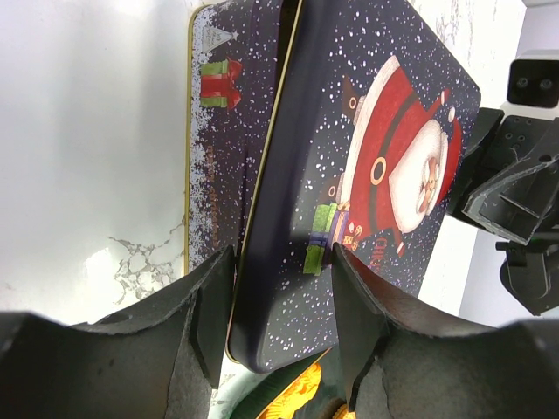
In the real scene, the point at (18,74) and the point at (236,254) are separated by 3.9 inches, point to point.
As for the point at (422,156) and the point at (18,74), the farther away is the point at (422,156).
From the point at (539,102) to the point at (4,237) it is 15.0 inches.
Of the point at (236,254) and the point at (539,102), the one with the larger depth is the point at (539,102).
Taking depth into account, the point at (422,156) and the point at (259,277) are 4.8 inches apart.
The camera depth at the point at (259,277) is 5.1 inches.
